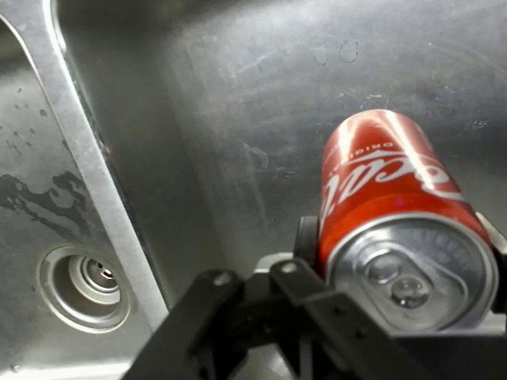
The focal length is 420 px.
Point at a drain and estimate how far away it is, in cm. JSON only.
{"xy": [86, 295], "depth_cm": 49.9}
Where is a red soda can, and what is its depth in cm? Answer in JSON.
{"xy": [405, 256], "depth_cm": 13.0}
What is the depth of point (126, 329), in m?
0.49
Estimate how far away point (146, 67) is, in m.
0.33
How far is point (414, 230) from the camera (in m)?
0.13
